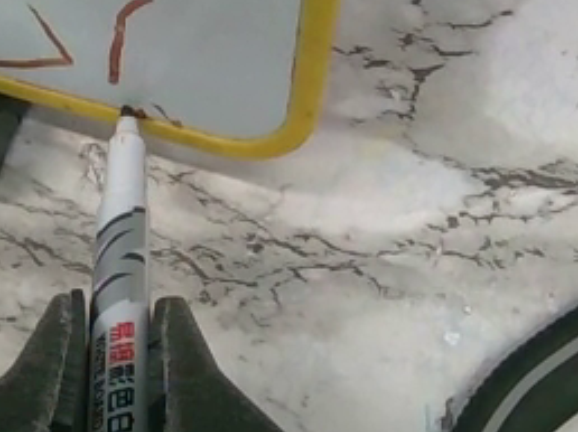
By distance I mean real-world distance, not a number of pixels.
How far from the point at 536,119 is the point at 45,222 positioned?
117 millimetres

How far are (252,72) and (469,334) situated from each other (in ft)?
0.259

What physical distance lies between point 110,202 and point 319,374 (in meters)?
0.070

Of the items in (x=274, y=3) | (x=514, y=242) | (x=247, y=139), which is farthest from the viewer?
(x=514, y=242)

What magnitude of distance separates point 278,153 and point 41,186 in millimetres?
66

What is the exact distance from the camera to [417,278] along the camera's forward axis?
0.667 feet

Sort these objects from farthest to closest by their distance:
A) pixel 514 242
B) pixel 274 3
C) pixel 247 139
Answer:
1. pixel 514 242
2. pixel 247 139
3. pixel 274 3

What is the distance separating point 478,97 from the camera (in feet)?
0.682

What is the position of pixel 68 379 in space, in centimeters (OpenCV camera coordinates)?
(-2.7, 2.0, 10.5)

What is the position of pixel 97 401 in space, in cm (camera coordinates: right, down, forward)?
(-2.5, 2.5, 11.4)

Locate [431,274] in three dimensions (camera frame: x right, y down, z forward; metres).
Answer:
(0.031, 0.013, 0.203)

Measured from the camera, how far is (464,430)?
0.190 meters

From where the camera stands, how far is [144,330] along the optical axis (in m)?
0.129

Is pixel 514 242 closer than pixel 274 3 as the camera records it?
No

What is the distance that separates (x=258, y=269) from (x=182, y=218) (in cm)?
2.2

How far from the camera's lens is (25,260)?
21.0cm

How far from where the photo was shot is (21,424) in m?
0.090

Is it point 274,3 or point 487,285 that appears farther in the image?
point 487,285

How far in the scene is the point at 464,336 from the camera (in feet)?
0.659

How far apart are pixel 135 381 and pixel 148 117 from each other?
0.274 ft

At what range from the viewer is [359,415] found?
0.200 meters

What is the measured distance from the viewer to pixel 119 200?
0.520 ft
